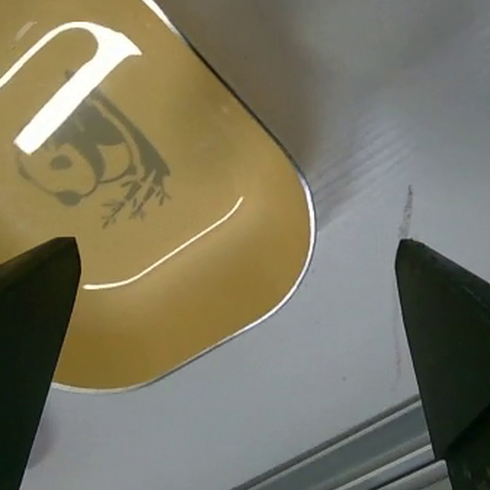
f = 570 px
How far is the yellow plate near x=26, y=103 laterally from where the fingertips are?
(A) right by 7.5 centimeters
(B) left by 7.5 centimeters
B
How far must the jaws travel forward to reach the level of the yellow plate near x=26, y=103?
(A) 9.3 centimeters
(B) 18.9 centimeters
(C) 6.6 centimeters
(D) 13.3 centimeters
C
